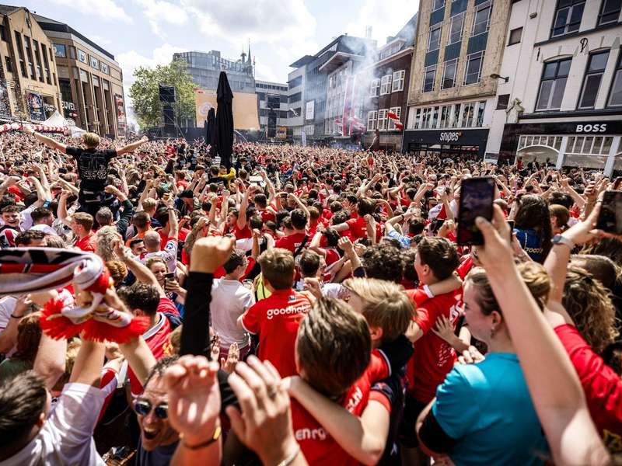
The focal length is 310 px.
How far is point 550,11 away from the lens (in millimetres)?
18263

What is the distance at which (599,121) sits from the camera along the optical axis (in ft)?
53.0

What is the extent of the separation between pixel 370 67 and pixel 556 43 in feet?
72.3

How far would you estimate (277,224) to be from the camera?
6.40 m

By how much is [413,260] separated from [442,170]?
13.9m

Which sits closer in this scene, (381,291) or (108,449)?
(381,291)

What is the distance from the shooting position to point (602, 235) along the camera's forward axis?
78.7 inches

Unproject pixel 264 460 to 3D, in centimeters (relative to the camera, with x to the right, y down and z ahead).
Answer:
(-14, 69, 93)

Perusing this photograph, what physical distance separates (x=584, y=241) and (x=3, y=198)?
25.6 feet

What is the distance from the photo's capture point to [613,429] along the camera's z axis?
4.11ft

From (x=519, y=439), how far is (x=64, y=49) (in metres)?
65.8

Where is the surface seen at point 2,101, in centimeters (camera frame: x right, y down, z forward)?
(-3431, -1468, 3381)

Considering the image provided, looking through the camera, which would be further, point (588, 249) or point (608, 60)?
point (608, 60)

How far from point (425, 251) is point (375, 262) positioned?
423mm

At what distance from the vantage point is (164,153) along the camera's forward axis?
822 inches

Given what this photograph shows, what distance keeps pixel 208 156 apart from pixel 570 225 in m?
18.7

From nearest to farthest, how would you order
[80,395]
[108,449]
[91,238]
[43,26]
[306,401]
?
[306,401]
[80,395]
[108,449]
[91,238]
[43,26]

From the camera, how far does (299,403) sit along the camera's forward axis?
128 centimetres

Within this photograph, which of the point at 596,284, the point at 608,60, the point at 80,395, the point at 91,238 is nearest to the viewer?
the point at 80,395

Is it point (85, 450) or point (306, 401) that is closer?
point (306, 401)

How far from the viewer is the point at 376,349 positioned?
1740 mm

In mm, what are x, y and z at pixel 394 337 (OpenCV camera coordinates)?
(487, 611, 1818)

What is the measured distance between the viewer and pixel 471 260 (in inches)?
136
